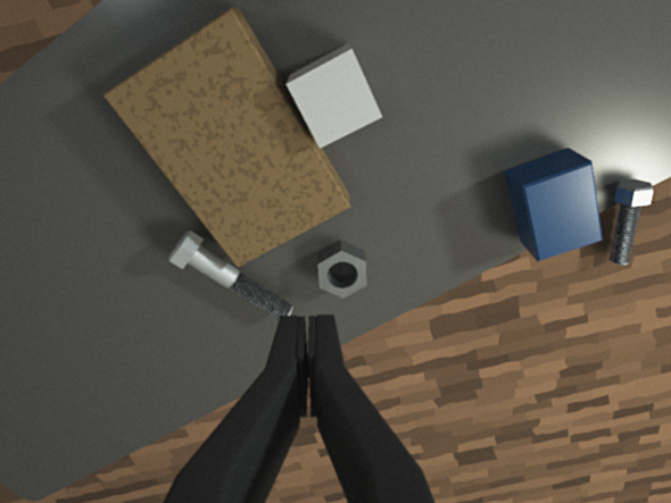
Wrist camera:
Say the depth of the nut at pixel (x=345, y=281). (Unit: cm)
26.0 centimetres
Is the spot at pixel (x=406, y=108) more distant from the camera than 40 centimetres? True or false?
False
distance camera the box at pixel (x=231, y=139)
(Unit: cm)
20.7 centimetres
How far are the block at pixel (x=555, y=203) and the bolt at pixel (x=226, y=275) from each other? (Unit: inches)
6.6 inches
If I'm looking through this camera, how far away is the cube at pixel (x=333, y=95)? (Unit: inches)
7.5 inches
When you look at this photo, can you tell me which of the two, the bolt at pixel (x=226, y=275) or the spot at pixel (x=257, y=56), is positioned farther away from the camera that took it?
The bolt at pixel (x=226, y=275)
